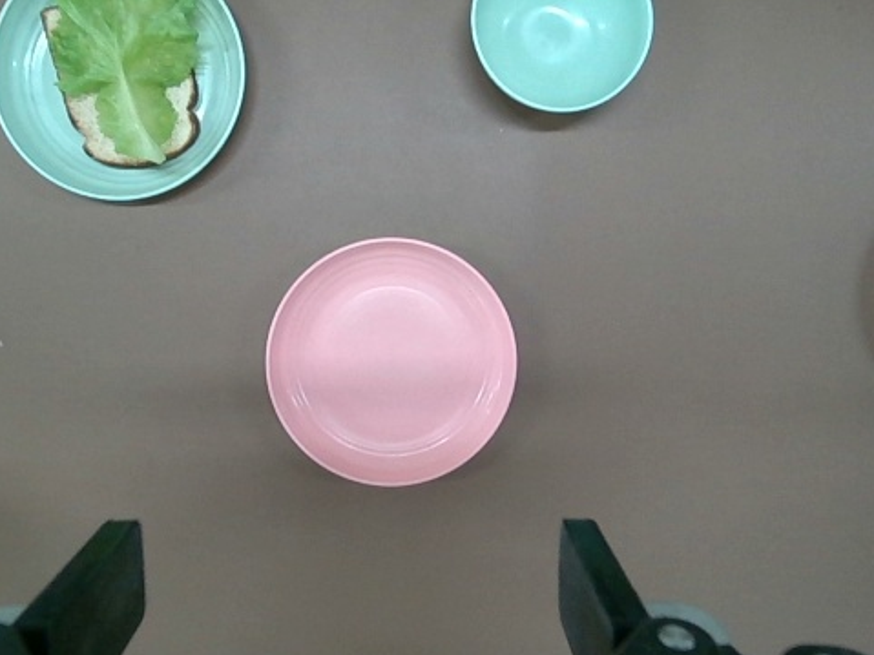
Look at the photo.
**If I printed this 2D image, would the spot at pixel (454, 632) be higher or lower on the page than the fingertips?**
lower

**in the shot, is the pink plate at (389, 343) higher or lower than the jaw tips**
higher

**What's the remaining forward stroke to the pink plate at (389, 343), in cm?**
roughly 40.9 cm

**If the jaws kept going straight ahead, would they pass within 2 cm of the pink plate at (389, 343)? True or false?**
false

